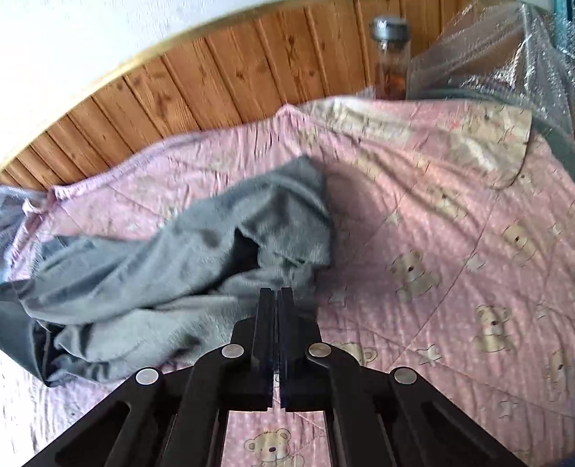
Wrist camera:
Input: In this image, is pixel (471, 164) over 300 millimetres away from the camera? (yes/no)
Output: Yes
Input: Any idea how far the pink bear-print quilt @ (479, 234) is from the grey knitted garment @ (187, 261)?
Output: The estimated distance from the grey knitted garment @ (187, 261) to the pink bear-print quilt @ (479, 234) is 403 millimetres.
Input: From the camera, how far is pixel (450, 43)?
Output: The camera depth at pixel (450, 43) is 390 millimetres.
Input: Guess how far the pink bear-print quilt @ (479, 234) is from the lens.
Output: In this image, the depth of the pink bear-print quilt @ (479, 234) is roughly 303 millimetres.
